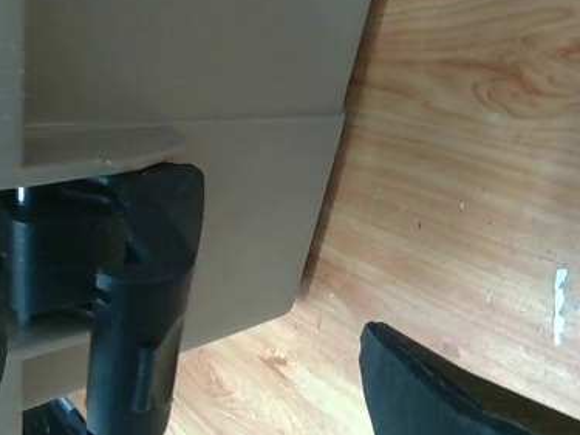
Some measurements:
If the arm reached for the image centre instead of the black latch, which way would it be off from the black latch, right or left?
right
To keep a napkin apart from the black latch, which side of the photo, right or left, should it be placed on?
right
